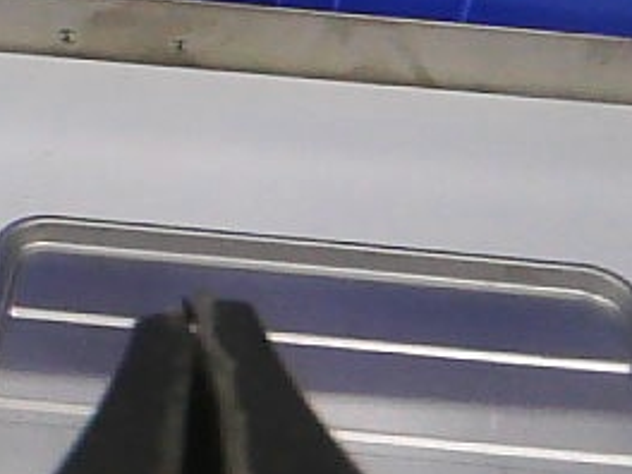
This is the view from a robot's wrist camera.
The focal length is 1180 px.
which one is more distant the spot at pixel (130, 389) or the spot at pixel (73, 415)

the spot at pixel (73, 415)

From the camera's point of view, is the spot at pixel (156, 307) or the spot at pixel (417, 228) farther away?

the spot at pixel (417, 228)

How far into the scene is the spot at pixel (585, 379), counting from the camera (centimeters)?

approximately 42.5 cm

